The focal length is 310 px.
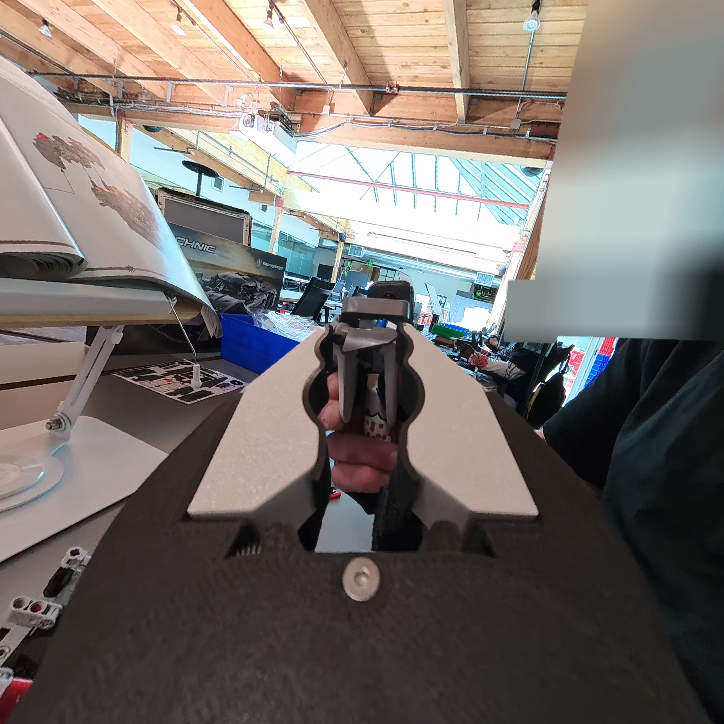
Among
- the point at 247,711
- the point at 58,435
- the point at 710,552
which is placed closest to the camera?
the point at 247,711

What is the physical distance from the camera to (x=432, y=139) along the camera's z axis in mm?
3989

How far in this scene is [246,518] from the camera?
0.204 ft

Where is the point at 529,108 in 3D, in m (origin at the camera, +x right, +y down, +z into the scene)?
(1.893, -2.873, 3.549)

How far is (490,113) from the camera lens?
12.113 ft

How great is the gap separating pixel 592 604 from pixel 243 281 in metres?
0.807

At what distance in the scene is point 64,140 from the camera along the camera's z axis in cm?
27.7

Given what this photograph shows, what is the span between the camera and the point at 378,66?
11.893 ft

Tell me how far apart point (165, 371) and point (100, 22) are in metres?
6.463

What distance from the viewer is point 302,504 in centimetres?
7.0

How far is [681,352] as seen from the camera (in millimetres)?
269

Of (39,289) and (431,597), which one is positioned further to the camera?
(39,289)

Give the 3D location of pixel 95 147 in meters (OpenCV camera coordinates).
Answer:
(-0.269, -0.216, 0.318)

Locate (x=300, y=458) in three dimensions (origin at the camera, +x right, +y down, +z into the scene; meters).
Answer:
(-0.014, 0.022, 0.074)

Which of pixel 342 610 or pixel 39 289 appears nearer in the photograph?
pixel 342 610

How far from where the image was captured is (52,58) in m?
4.582

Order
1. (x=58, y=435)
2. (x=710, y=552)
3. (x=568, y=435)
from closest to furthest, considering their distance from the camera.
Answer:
(x=710, y=552), (x=58, y=435), (x=568, y=435)

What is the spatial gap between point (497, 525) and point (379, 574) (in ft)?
0.083

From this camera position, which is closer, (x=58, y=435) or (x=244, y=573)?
(x=244, y=573)

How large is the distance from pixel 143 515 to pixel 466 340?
8.204 feet

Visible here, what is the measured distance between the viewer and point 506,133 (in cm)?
363.1

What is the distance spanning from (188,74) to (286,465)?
6.214m

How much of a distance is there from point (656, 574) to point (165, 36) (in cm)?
621.0
